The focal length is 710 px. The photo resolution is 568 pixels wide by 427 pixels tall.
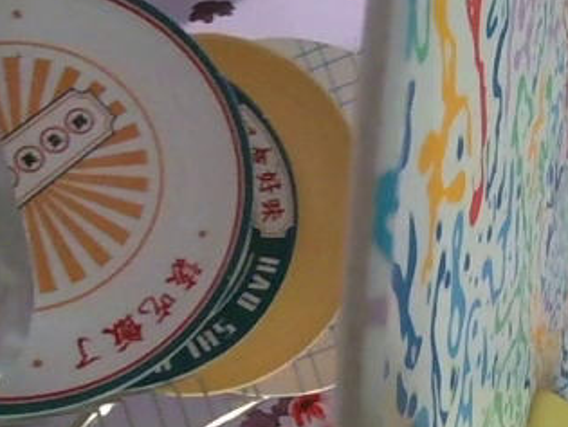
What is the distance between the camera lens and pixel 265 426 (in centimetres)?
73.3

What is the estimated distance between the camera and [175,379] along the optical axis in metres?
0.347

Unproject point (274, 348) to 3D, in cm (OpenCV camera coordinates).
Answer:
(-0.4, 7.0, 37.0)

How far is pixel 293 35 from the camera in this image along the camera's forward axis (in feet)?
2.399

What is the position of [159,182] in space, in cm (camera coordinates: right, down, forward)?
(-5.2, -1.3, 30.8)

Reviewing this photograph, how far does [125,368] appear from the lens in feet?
0.921

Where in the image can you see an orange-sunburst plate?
[17,177]

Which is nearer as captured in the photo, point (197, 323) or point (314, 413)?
point (197, 323)

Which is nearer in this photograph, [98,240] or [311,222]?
[98,240]

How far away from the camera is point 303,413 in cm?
72.6

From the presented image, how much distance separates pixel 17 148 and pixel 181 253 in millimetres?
78

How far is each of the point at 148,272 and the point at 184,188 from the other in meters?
0.039

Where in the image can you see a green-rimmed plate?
[253, 258]

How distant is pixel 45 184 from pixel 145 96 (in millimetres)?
55

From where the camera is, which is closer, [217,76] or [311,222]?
[217,76]

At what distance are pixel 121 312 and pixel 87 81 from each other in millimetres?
99

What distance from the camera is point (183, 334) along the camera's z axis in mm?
284

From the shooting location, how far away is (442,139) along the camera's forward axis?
0.086 m

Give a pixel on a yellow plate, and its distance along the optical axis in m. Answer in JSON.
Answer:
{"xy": [302, 215], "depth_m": 0.380}

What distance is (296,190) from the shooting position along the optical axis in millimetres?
382
